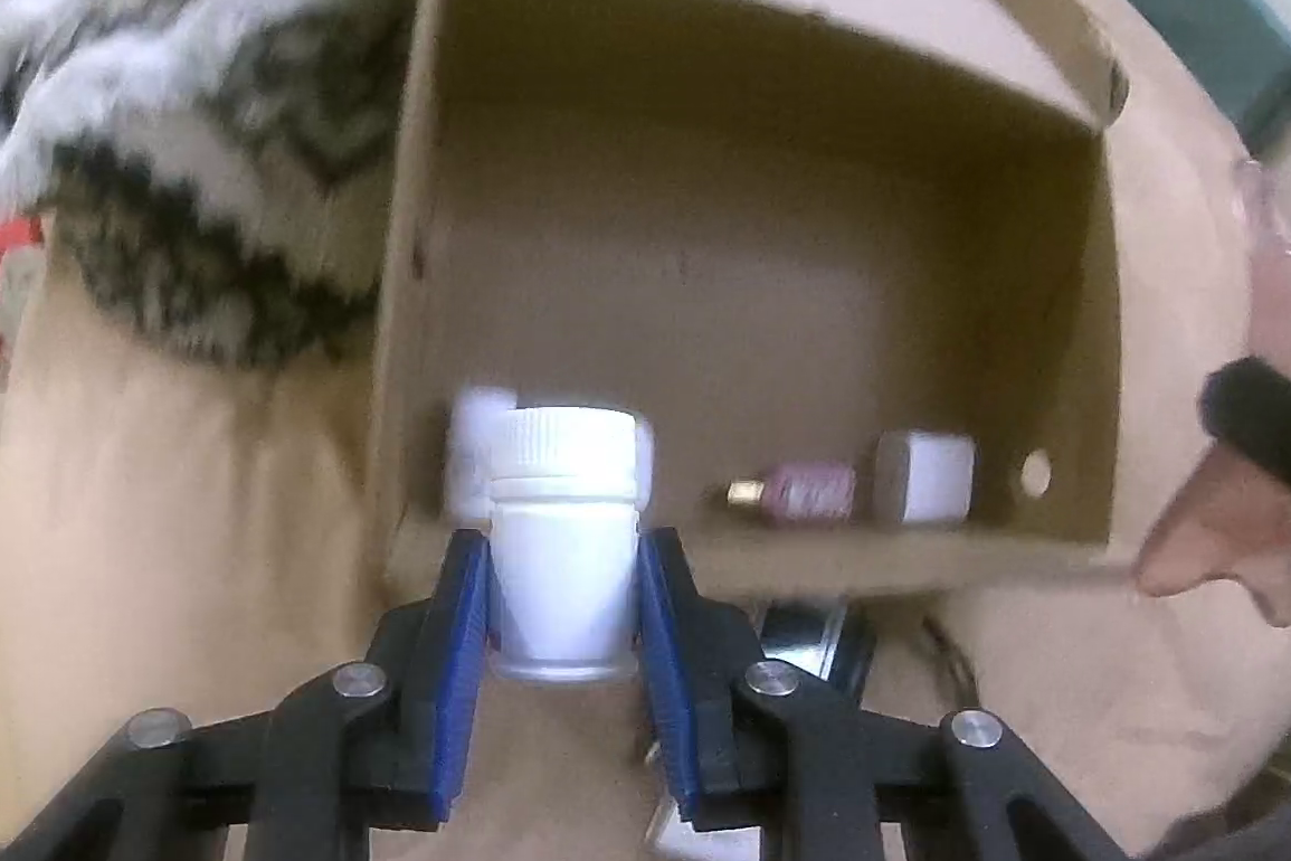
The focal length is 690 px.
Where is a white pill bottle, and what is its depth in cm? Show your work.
Position in the image: (567, 482)
Edges: (568, 407), (568, 682)
Span in the image = 682 − 407 = 275 px
Physical span ≈ 4.6 cm
Depth = focal length × physical span ÷ span in the image = 690 × 4.6 ÷ 275 = 11.5 cm
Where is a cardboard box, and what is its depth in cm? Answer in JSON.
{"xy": [752, 133], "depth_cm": 29.8}
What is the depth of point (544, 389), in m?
0.280
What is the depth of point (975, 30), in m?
0.235
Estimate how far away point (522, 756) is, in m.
0.224
